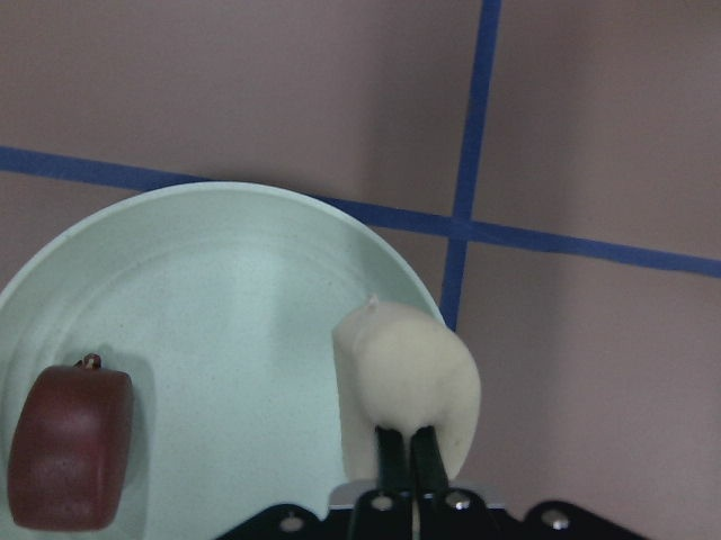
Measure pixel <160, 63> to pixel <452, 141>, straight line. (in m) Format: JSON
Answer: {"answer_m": 0.134}
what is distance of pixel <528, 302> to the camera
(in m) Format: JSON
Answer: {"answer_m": 0.261}
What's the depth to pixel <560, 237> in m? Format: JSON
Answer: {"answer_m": 0.263}
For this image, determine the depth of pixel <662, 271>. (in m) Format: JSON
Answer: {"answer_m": 0.276}
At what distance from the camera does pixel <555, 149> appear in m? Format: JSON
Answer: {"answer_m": 0.261}
